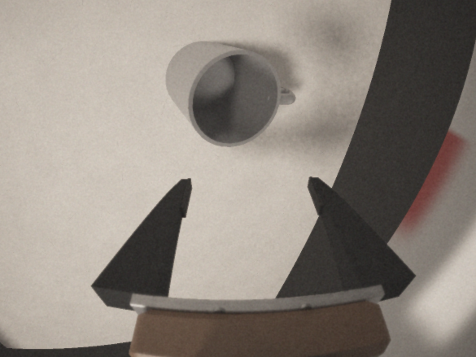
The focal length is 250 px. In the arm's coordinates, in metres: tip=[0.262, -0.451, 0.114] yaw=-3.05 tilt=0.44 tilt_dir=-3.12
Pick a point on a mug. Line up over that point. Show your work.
Mug: pixel (225, 92)
Spot straight below the gripper: (200, 124)
Error right in the image ~ 0.028 m
Error up in the image ~ 0.032 m
Image right, in the arm's axes = (cos(yaw), sin(yaw)) = (cos(-3.05), sin(-3.05)) = (-0.996, -0.091)
Image up, in the arm's axes = (-sin(yaw), cos(yaw)) = (0.091, -0.996)
Move = error right * image right + error up * image up = 0.028 * (-0.996, -0.091) + 0.032 * (0.091, -0.996) = (-0.025, -0.034) m
Goal = tip + move = (0.262, -0.451) + (-0.025, -0.034) = (0.237, -0.485) m
Length of the move = sqrt((-0.025)**2 + (-0.034)**2) = 0.042 m
Lined up already (within 0.02 m)? 0.042 >= 0.02, so no
